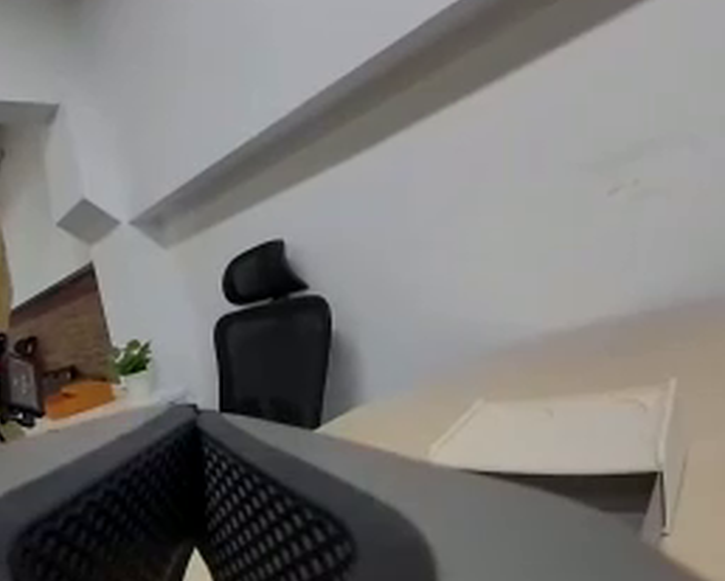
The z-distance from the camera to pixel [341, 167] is 48.7 in.
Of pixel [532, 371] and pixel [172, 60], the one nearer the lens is pixel [532, 371].
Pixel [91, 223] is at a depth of 64.8 in.
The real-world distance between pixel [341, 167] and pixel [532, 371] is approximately 28.8 in.
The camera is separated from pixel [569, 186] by 37.7 in.
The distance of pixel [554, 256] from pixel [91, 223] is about 70.2 in.
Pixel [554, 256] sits 39.8 in from the camera.
